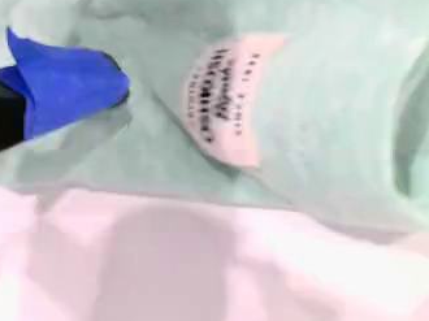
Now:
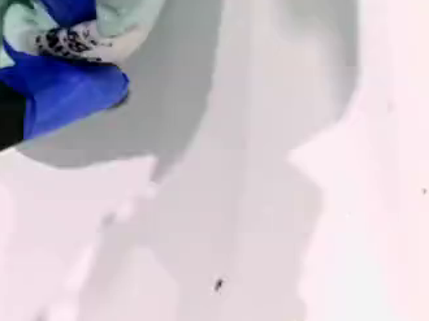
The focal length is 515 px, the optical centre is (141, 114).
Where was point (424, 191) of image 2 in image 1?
out of view
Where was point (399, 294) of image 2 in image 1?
out of view
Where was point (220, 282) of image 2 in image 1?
out of view
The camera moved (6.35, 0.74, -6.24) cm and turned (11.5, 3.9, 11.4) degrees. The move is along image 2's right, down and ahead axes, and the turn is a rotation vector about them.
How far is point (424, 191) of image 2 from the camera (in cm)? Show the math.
Match in image 1: out of view, so can't triangulate
Estimated depth: about 8.5 cm
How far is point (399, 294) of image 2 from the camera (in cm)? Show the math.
Match in image 1: out of view, so can't triangulate
Estimated depth: about 8.5 cm
